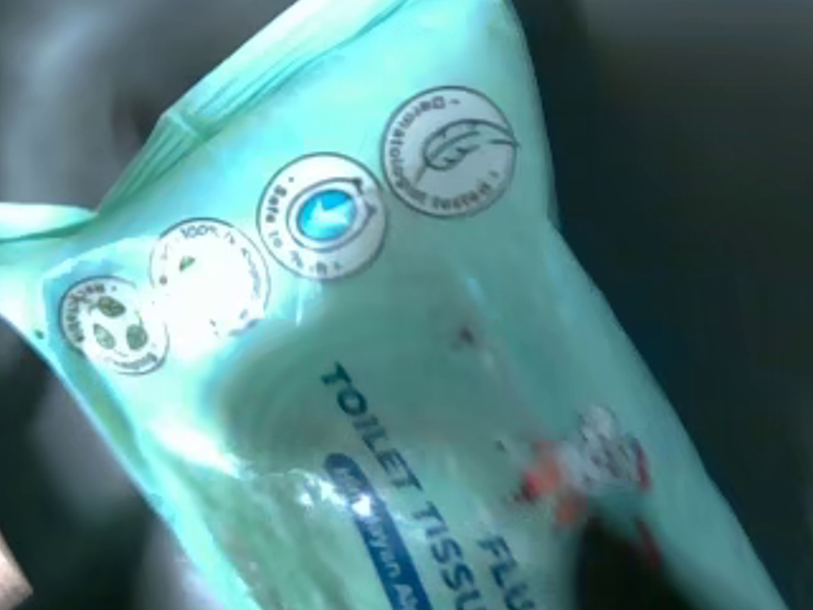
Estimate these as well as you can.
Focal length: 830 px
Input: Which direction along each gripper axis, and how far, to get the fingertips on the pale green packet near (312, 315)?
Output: 3 mm to the left; 27 mm up; 6 mm forward.
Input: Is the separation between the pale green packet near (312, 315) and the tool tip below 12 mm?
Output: No.
